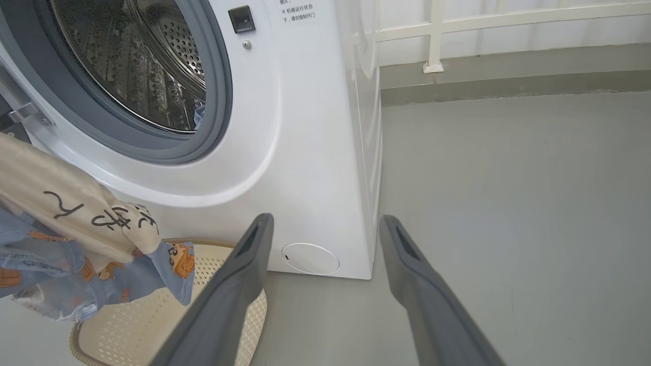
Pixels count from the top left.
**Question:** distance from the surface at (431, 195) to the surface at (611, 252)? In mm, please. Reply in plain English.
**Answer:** From the surface at (431, 195) to the surface at (611, 252) it is 324 millimetres.

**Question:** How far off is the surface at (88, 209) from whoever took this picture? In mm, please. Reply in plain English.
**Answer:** From the viewpoint of this photo, the surface at (88, 209) is 287 millimetres away.

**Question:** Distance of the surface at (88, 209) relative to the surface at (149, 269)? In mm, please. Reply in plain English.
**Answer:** A straight line from the surface at (149, 269) to the surface at (88, 209) would be 115 millimetres long.

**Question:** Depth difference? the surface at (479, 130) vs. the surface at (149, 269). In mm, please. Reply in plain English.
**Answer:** The difference in camera distance, the surface at (479, 130) minus the surface at (149, 269), is 432 millimetres.

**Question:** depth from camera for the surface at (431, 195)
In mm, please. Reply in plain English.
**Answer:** The camera sees the surface at (431, 195) at a depth of 640 millimetres.

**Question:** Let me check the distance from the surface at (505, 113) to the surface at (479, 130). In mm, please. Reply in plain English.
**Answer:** In the real scene, the surface at (505, 113) and the surface at (479, 130) are separated by 124 millimetres, point to point.

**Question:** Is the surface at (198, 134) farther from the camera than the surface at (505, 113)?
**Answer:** no

